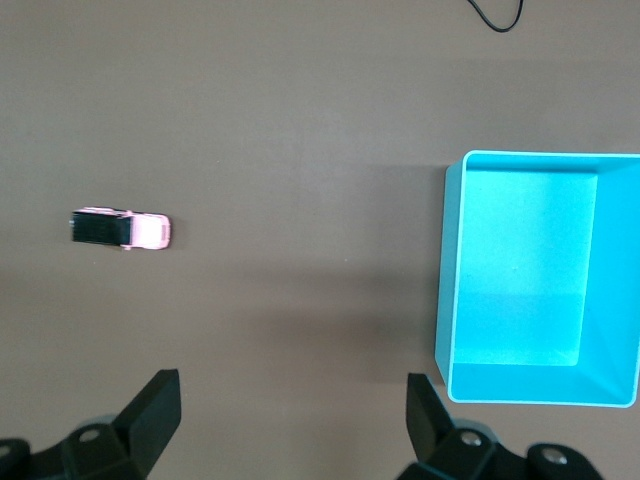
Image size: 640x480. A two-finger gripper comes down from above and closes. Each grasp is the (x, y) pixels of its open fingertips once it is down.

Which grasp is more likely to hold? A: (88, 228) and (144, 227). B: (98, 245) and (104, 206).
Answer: B

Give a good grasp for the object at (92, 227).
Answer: [[121, 250], [125, 205]]

